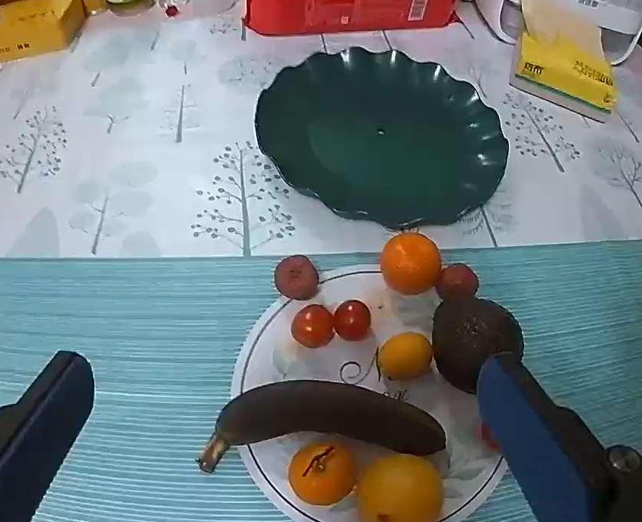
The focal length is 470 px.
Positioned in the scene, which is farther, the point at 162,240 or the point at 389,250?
the point at 162,240

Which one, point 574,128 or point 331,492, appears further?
point 574,128

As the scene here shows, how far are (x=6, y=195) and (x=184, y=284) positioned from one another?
217mm

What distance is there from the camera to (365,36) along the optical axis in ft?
1.784

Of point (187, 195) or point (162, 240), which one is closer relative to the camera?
point (162, 240)

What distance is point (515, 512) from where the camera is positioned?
263 mm

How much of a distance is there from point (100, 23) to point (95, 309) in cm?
46.0

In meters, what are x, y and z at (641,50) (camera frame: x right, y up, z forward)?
(0.582, 0.353, 0.625)

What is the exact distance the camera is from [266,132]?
1.317 ft

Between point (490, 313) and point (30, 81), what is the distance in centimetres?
56.6

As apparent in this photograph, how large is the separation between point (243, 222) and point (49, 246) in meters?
0.169

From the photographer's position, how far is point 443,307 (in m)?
0.307

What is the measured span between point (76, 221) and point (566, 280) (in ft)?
1.394

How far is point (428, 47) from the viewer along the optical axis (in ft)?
1.773

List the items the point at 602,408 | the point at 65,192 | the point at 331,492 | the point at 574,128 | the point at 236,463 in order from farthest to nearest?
the point at 574,128 > the point at 65,192 > the point at 602,408 > the point at 236,463 > the point at 331,492

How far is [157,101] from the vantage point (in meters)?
0.454

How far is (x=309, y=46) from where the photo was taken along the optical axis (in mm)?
523

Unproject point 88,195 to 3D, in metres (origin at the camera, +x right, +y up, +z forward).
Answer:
(-0.208, 0.057, 0.380)

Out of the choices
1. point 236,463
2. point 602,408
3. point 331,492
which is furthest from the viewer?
point 602,408

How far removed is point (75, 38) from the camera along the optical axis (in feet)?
1.729

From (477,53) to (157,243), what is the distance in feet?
1.510

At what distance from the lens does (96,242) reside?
35.3 centimetres

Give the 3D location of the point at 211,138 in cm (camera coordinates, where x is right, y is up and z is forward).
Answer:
(-10.3, 11.7, 42.6)
